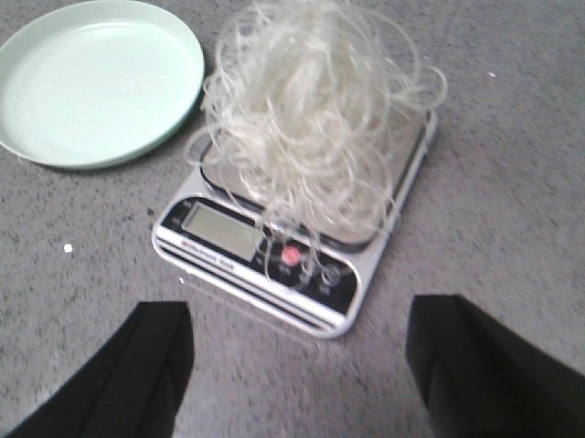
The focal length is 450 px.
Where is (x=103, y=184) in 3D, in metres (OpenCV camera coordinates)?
(-0.145, -0.018, 0.352)

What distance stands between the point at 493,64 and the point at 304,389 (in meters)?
0.330

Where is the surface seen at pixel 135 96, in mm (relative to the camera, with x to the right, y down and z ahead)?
(-132, -96, 389)

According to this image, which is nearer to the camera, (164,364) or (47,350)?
(164,364)

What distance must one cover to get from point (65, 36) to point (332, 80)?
0.982 ft

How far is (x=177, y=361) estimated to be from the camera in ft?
0.367

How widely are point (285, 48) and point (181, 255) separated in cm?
14.9

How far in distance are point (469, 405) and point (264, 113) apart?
22.8cm

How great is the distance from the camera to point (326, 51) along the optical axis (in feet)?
0.817

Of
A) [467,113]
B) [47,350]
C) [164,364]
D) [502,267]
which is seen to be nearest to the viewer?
[164,364]

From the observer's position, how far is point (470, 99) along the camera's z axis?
0.395 meters

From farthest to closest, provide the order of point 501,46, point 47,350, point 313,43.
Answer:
point 501,46, point 47,350, point 313,43

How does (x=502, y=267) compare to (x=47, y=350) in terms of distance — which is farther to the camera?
(x=502, y=267)

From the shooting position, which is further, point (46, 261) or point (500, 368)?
point (46, 261)

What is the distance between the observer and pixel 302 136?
0.266 m

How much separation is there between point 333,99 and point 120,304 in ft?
0.644

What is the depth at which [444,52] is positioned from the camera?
0.423 m

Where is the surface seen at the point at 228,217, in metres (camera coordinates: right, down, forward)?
(-0.043, 0.006, 0.315)

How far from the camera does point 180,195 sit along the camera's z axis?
0.324 m

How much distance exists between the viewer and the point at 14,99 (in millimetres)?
379

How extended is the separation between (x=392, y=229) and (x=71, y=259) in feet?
0.765

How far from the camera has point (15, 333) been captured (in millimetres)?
299

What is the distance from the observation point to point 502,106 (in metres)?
0.391
